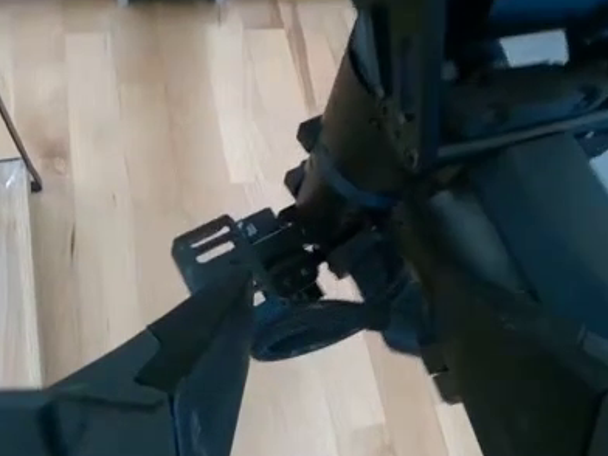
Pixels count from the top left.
### Camera-to-spot at (565, 338) range? No need to be exact. Tell me briefly.
Approximately 74 mm.

### Camera-to-spot at (236, 5) range? No need to be exact. Tell me briefly.
Approximately 567 mm.

### Camera-to-spot at (203, 416) range? No need to be exact. Tell me briefly.
Approximately 77 mm.

### Camera-to-spot at (444, 194) range? No need to be exact. Tell me briefly.
Approximately 144 mm.

### Camera-to-spot at (158, 357) range? No need to be exact. Tell me briefly.
Approximately 67 mm.

